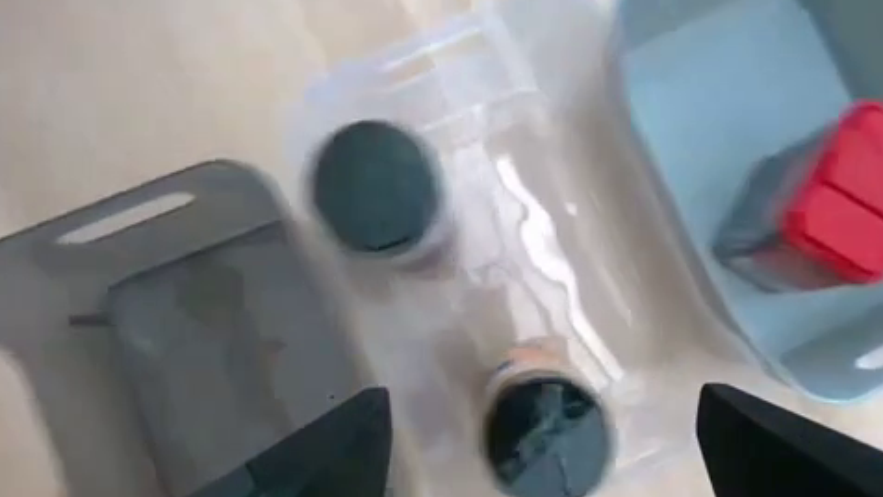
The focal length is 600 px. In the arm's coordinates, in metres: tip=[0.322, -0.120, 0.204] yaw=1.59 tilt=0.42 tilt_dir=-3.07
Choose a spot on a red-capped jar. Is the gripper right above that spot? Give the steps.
Red-capped jar: pixel (854, 188)
Where the gripper would land: (516, 393)
Offset right in the image ≈ 0.133 m
Offset up in the image ≈ 0.078 m
Image right, in the arm's axes = (cos(yaw), sin(yaw)) = (cos(1.59), sin(1.59)) = (-0.019, 1.000)
Image up, in the arm's axes = (-sin(yaw), cos(yaw)) = (-1.000, -0.019)
Move = offset right * image right + offset up * image up = 0.133 * (-0.019, 1.000) + 0.078 * (-1.000, -0.019) = (-0.081, 0.132) m
Target = tip + move = (0.322, -0.120) + (-0.081, 0.132) = (0.241, 0.012) m
Distance to move = sqrt((-0.081)^2 + 0.132^2) = 0.155 m
Lined up (within 0.02 m)? 0.155 >= 0.02, so no
